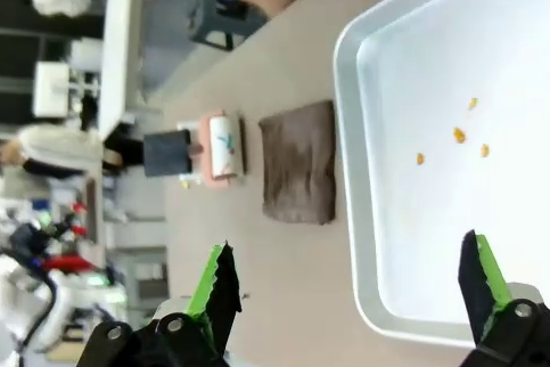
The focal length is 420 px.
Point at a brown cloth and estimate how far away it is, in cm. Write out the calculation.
Position in the image: (300, 144)
Opposite edges: (296, 110), (301, 222)
Size in the image = √((301 − 296)² + (222 − 110)²) = 112 px
Real size ≈ 15.5 cm
Distance = focal length × real size / size in the image = 420 × 15.5 / 112 = 58.1 cm
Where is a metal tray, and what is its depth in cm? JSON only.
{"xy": [490, 30], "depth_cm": 33.4}
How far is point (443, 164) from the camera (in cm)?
37.7
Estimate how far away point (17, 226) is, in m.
0.773
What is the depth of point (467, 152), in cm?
35.3
